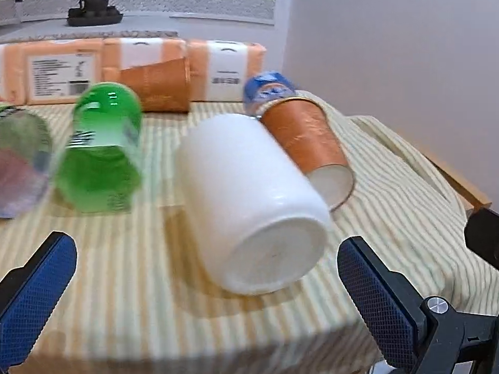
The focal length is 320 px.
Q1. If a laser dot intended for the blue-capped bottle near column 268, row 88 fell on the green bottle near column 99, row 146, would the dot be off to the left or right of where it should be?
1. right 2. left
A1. 2. left

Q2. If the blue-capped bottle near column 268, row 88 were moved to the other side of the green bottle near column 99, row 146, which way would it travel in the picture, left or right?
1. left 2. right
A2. 1. left

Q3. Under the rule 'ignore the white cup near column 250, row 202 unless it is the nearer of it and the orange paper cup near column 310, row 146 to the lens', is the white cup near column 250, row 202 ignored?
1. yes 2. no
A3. 2. no

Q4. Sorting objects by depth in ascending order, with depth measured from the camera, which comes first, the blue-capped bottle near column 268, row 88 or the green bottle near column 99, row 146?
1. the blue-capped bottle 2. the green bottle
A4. 2. the green bottle

